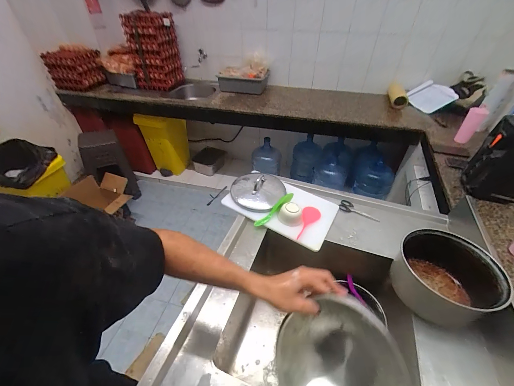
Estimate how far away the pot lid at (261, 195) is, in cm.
93.5
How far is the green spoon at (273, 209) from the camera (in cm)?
84.0
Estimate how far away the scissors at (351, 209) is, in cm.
90.5
